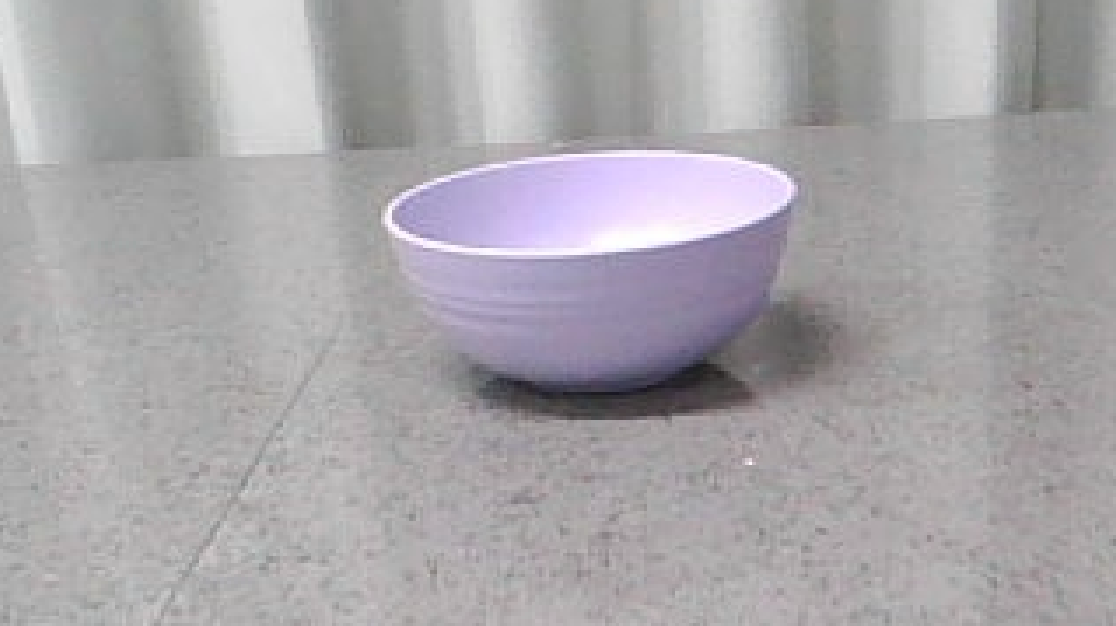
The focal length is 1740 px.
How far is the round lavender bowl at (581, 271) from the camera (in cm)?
53.6
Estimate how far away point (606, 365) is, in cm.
53.2
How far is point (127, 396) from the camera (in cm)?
58.6
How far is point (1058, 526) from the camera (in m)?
0.448
